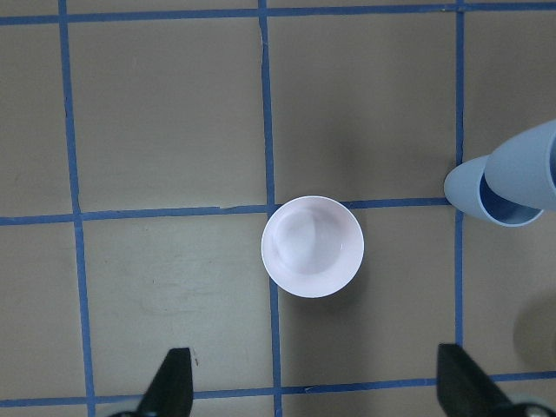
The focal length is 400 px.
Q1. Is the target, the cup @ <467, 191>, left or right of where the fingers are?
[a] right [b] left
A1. a

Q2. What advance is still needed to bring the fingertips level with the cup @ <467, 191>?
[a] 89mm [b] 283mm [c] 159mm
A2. b

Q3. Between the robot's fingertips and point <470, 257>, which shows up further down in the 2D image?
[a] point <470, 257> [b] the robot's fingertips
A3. b

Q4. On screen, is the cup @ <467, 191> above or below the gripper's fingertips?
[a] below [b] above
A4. b

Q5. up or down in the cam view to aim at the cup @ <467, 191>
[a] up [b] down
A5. a

